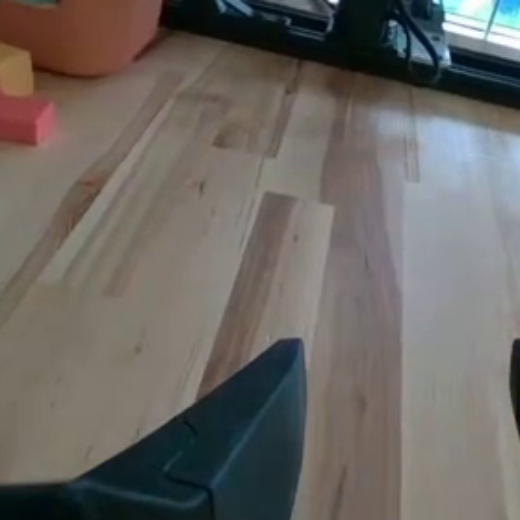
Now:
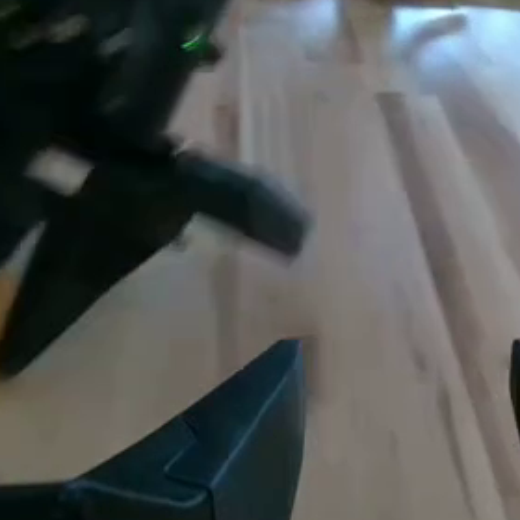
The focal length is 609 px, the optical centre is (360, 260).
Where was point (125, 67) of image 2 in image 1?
moved
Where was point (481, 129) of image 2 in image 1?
[365, 253]
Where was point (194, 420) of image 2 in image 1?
on the gripper
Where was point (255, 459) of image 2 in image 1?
on the gripper
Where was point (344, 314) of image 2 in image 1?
[48, 455]
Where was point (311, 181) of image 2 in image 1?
[124, 280]
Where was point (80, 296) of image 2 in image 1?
out of view
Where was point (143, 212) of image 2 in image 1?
moved
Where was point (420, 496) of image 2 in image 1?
out of view
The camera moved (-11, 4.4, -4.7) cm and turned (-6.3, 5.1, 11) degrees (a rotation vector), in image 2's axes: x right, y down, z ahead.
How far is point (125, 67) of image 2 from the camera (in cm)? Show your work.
In image 1: it moved, so can't triangulate
Depth by eye ≈ 18.4 cm
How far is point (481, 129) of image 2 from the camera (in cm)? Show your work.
In image 1: (365, 253)
Lens distortion: small
With the camera's turn undone = (365, 253) rotated by (6.3, -5.1, -11) degrees = (303, 190)
Parallax in x = 303 − 481 = -178 px
Pixels from centre = 303 − 360 = -57 px
Depth = (focal length × move right − pixels from centre × move ahead) ÷ parallax = (609 × (-11) − (-57) × (-4.7)) ÷ (-178) = (-6699 − 267.9) ÷ (-178) = -6966.9 ÷ (-178) = 39.1 cm
